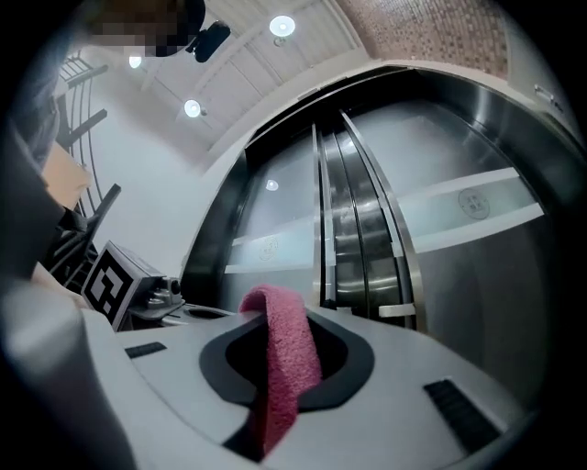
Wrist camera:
Question: Distance of point <347, 287> from the lens? Roughly is fine.
Answer: 15 inches

Question: What distance separates point <279, 157> from the camera? Roughly is fine.
Answer: 47 inches

Question: Give the depth of point <216, 284> relative to the camera. Roughly is fine.
Answer: 32 inches

Question: is point <266, 185> closer than 30 inches to the camera
Answer: no

Question: Distance of point <192, 183> from the lens? Roughly is fine.
Answer: 141 inches

Question: Measure the straight-line distance from point <279, 157> to point <216, 284>. Roughly is fine.
Answer: 46 inches

Question: Can you tell me which is farther away, point <312, 172> or point <232, 140>?
Answer: point <232, 140>

Question: Checking: how far is point <232, 140> from point <312, 172>? Roughly is fine.
Answer: 163 inches

